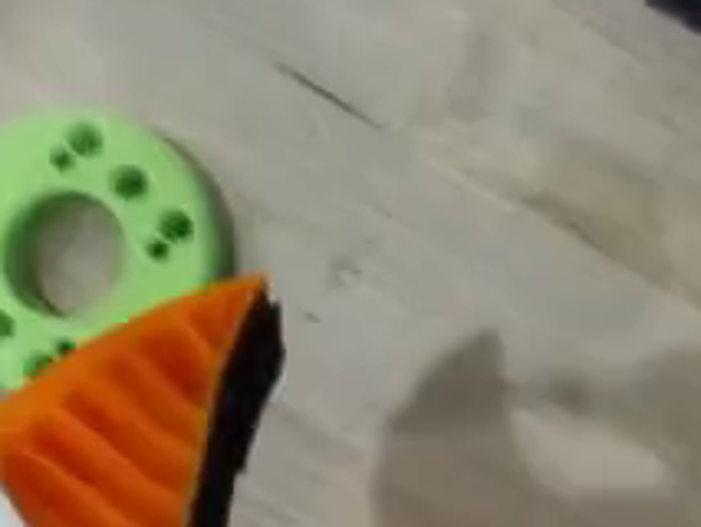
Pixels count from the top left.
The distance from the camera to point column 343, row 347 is 38.5 cm.
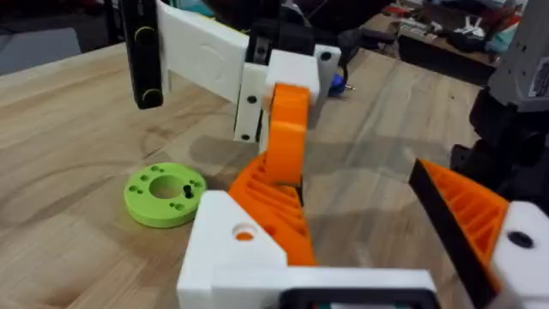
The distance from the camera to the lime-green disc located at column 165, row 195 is 36.2 cm.
